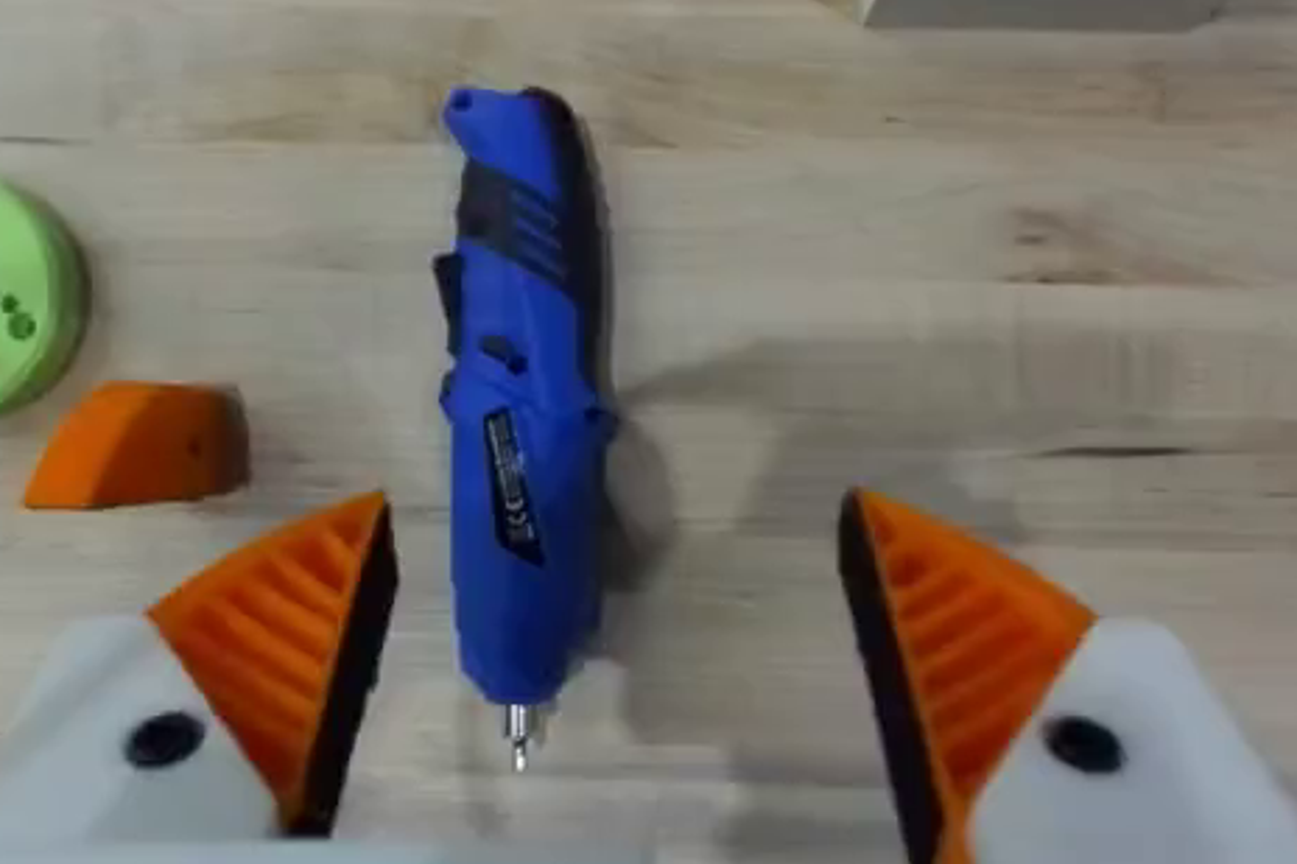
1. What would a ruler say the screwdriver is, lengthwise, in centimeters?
20.1 cm.
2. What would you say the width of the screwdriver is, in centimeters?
5.5 cm.
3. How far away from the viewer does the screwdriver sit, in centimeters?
32.6 cm.
